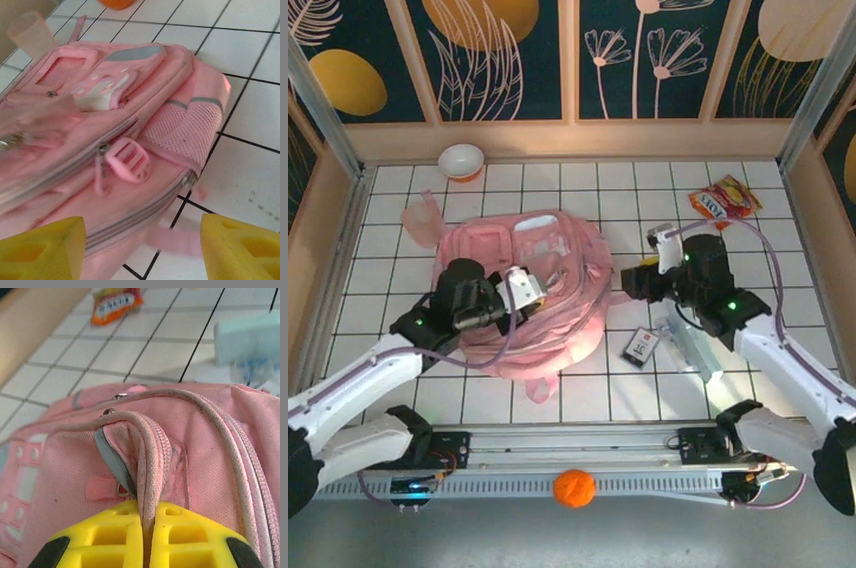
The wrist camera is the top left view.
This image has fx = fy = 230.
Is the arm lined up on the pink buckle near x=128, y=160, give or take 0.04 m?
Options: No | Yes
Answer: Yes
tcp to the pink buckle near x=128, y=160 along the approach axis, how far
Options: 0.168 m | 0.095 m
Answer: 0.095 m
